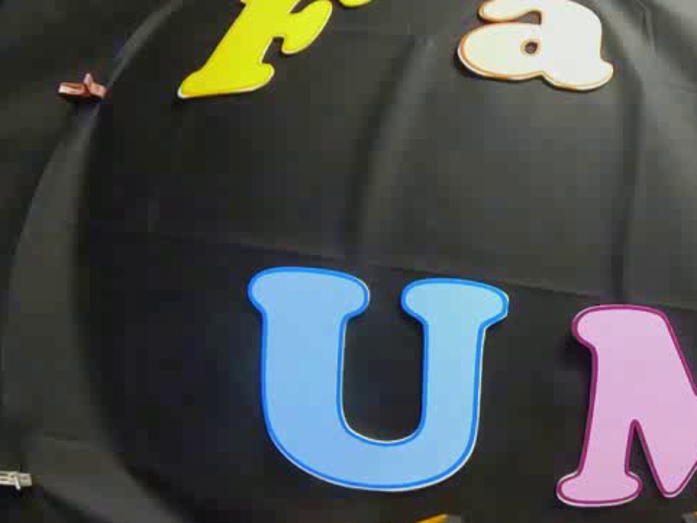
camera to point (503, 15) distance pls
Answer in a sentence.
Point (503, 15) appears at a camera distance of 57.1 cm.
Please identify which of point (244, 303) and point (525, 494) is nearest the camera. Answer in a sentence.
In the depth comparison of point (244, 303) and point (525, 494), the closer one is point (525, 494).
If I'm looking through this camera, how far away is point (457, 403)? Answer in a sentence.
From where the picture was taken, point (457, 403) is about 46.3 cm away.
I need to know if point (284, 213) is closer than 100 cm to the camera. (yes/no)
Yes.
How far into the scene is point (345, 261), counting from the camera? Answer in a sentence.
The distance between the lens and point (345, 261) is 52.3 cm.
